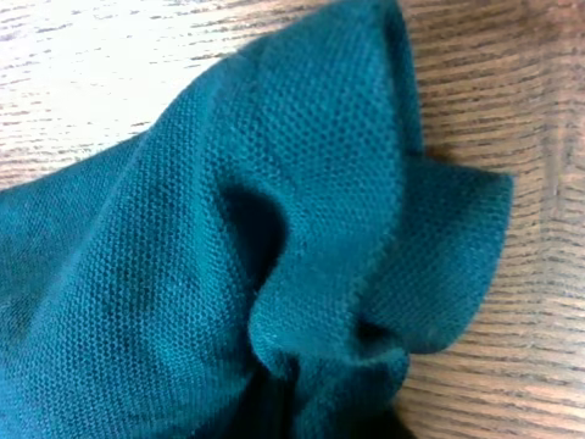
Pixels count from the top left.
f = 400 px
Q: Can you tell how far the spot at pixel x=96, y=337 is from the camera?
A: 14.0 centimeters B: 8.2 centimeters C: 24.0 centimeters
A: B
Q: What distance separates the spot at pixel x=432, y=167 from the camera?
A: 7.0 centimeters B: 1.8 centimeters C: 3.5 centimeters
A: A
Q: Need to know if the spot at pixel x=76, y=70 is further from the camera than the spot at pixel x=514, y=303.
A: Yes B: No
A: A
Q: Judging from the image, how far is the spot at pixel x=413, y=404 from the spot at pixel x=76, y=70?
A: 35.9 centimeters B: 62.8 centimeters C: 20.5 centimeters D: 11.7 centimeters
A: D
